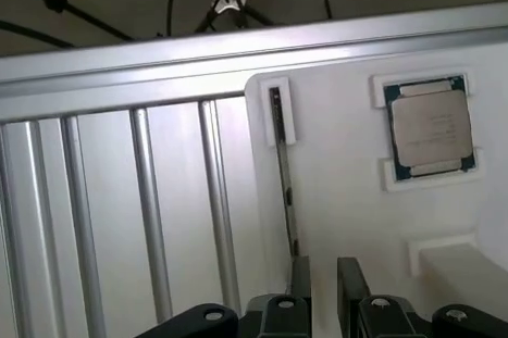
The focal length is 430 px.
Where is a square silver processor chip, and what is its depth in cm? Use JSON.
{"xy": [432, 135], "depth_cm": 23.2}
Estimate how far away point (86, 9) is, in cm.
106.7
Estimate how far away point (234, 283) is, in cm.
24.8
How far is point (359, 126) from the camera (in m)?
0.24
